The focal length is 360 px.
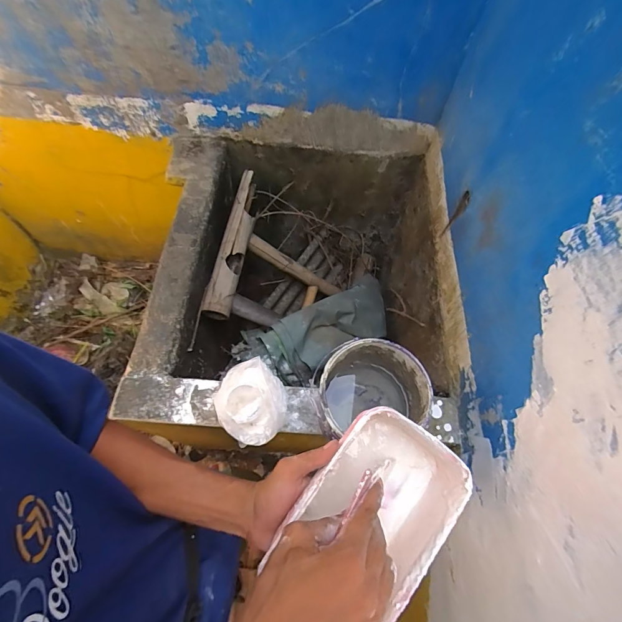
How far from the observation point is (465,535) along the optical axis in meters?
0.707

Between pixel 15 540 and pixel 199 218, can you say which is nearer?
pixel 15 540

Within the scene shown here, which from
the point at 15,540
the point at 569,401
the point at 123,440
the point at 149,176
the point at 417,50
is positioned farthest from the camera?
the point at 149,176

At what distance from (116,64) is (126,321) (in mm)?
1006

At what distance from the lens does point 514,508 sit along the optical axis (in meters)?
0.539

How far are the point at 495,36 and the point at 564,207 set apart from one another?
0.505m

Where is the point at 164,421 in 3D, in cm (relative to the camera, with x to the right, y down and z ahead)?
(-30.1, 22.7, 73.4)

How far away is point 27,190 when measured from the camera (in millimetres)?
1381

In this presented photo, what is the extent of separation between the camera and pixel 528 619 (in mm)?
506

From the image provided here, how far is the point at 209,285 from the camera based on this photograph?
1012 millimetres

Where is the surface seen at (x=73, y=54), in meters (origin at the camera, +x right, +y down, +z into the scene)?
(-0.609, -0.659, 0.919)

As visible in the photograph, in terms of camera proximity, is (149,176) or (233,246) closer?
(233,246)

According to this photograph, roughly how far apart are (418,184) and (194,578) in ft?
3.905

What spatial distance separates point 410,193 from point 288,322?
0.665m

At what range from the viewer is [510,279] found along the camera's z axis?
2.017ft

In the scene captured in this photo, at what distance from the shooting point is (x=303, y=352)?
109.1cm

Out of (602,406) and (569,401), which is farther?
(569,401)

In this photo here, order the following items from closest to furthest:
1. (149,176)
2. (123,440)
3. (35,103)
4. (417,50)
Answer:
(123,440) < (417,50) < (35,103) < (149,176)

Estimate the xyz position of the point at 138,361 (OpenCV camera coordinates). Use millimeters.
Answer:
(-384, 111, 795)

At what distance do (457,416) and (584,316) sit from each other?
0.393 meters

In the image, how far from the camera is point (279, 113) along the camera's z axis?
3.398 ft

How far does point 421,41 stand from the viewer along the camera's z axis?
845 mm

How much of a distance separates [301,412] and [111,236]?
1384mm
